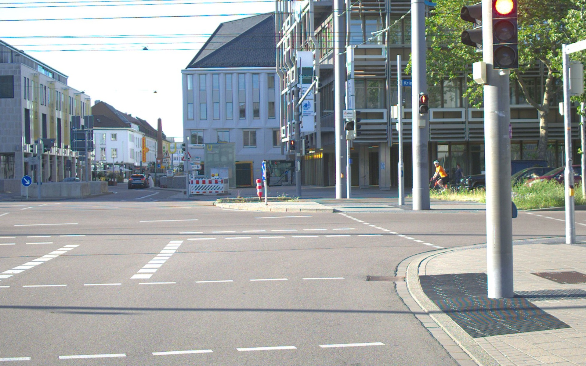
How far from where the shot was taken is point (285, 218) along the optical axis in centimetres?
2656

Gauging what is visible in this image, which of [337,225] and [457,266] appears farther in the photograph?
[337,225]

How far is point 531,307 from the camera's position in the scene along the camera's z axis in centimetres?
1081

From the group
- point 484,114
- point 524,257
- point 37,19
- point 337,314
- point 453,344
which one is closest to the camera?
point 453,344

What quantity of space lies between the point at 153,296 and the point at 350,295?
2.24 meters

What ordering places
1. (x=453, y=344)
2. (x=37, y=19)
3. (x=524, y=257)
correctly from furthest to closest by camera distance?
(x=37, y=19) → (x=524, y=257) → (x=453, y=344)

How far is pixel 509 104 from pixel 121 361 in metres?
61.9

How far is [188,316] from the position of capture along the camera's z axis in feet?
34.1

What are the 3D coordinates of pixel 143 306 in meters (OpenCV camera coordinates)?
(-1.56, 1.34, 11.07)

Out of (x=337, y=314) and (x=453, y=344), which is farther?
(x=337, y=314)

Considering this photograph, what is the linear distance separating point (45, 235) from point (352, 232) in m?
6.44

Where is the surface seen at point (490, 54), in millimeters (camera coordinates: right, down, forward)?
(11103, -6950, 58355)

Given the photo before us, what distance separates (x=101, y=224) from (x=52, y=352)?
1681 centimetres

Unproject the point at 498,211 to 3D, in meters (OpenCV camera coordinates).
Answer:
(5.64, 0.87, 28.49)

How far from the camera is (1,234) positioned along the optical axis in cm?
2261

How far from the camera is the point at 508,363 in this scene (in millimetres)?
7975

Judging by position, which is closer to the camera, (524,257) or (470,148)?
(524,257)

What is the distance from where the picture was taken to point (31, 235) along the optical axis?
21990 millimetres

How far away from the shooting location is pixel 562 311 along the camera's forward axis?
10346 millimetres

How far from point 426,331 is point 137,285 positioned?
4732 mm

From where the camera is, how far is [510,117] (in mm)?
66462

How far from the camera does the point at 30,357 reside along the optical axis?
8152 millimetres

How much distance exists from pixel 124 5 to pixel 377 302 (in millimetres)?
24313
